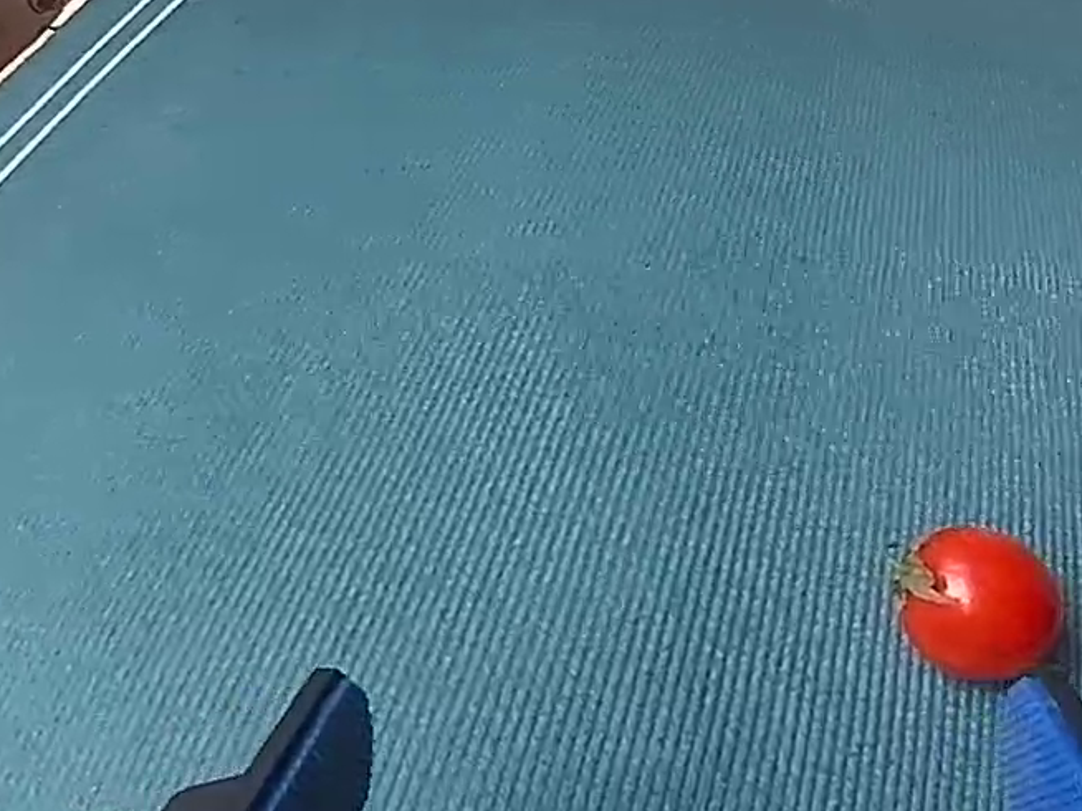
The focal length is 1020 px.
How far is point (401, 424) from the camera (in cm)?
19.9
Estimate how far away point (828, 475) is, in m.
0.199
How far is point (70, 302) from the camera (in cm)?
21.7
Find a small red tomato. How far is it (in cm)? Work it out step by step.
Position in the image: (980, 603)
Opposite edges: (925, 657), (1030, 551)
Apparent size = sqrt((1030 - 925)^2 + (657 - 551)^2) = 149 px
Real size ≈ 2.4 cm
Distance = focal length * real size / apparent size = 1020 * 2.4 / 149 = 16.4 cm
